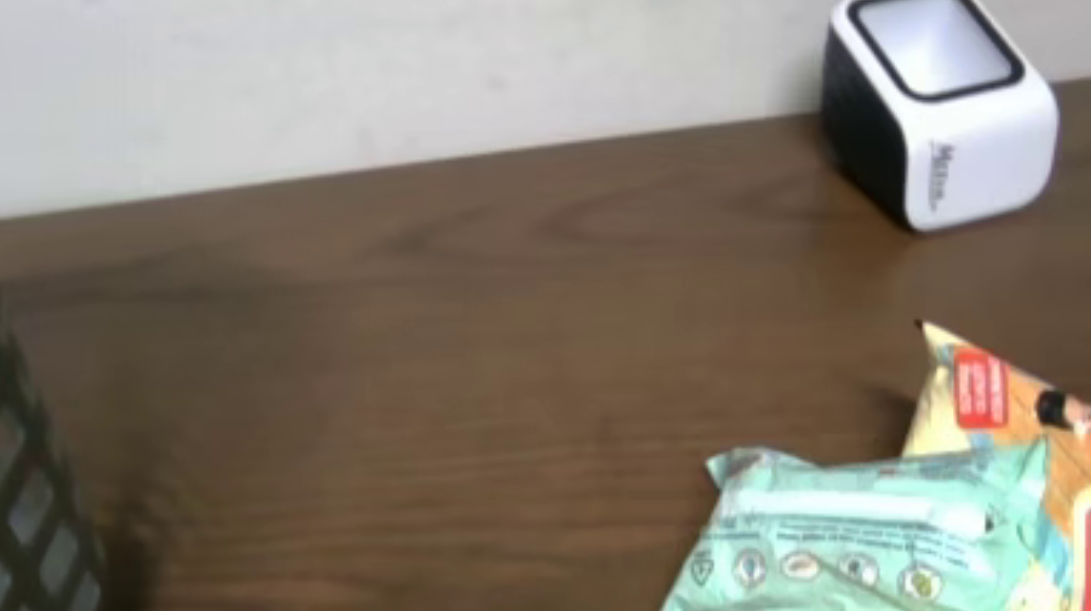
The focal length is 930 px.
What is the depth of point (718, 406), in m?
0.408
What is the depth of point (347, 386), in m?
0.441
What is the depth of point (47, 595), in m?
0.266
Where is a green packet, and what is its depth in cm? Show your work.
Location: (889, 543)
Endpoints: (710, 523), (1038, 544)
Size in the image = √((1038 - 710)² + (544 - 523)²) = 329 px
Physical size ≈ 9.9 cm
Distance = focal length · physical size / size in the image = 930 · 9.9 / 329 = 28.0 cm
